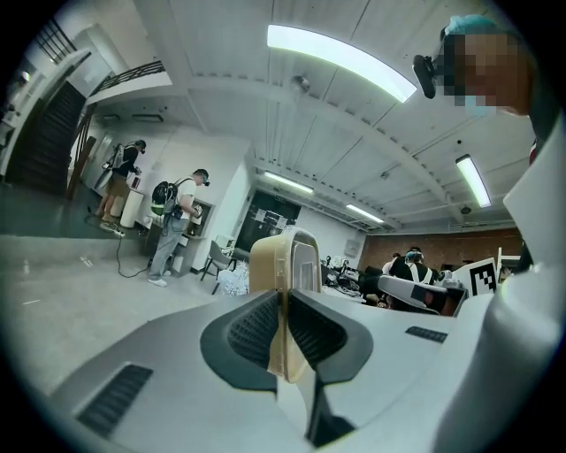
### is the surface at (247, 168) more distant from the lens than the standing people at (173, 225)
yes

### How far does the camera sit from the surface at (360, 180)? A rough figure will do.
292 cm

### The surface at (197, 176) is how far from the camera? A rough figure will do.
177 cm

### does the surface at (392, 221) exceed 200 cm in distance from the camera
yes

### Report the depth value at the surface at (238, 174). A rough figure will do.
274 cm

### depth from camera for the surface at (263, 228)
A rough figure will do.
507 cm

